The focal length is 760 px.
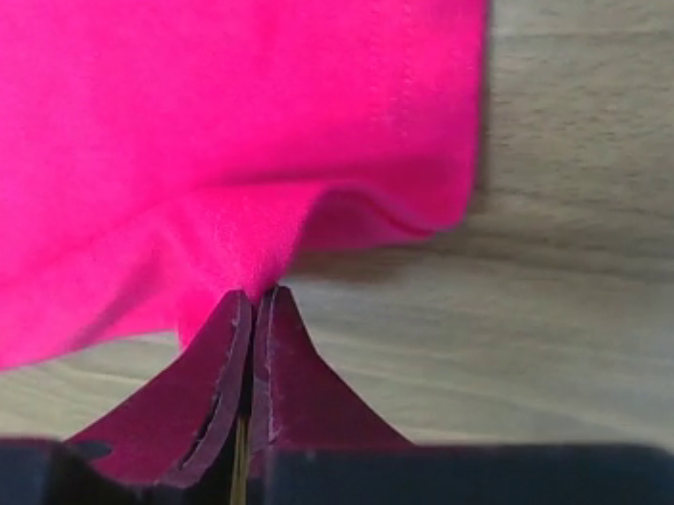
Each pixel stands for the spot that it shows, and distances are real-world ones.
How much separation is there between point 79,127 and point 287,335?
10.0 cm

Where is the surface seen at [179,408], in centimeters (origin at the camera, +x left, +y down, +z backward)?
(1.8, 1.8, -8.7)

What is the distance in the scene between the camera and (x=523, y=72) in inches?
5.78

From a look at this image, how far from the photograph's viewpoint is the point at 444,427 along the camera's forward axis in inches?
7.39

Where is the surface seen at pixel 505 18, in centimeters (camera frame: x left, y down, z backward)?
(-3.2, -4.4, -14.4)

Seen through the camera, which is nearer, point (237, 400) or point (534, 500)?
point (534, 500)

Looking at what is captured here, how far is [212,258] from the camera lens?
0.571ft

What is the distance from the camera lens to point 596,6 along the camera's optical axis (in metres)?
0.138

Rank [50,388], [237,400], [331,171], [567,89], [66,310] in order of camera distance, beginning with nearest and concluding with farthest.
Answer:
[237,400]
[567,89]
[331,171]
[66,310]
[50,388]

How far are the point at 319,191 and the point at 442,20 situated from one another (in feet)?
0.141

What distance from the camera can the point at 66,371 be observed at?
22.5 centimetres

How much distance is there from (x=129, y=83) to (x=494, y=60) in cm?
8.4

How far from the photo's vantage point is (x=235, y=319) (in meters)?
0.122

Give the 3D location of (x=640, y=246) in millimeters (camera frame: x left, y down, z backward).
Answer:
(-60, -1, -154)

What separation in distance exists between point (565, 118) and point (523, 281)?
3.7 cm

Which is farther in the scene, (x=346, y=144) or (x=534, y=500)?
(x=346, y=144)

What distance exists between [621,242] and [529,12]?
0.162 feet

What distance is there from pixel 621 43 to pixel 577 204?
0.107 feet

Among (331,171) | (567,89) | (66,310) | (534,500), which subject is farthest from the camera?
(66,310)

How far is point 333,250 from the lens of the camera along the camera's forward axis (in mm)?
177

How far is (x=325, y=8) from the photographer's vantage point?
15.2 cm

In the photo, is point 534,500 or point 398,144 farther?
point 398,144

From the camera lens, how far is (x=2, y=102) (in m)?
0.190
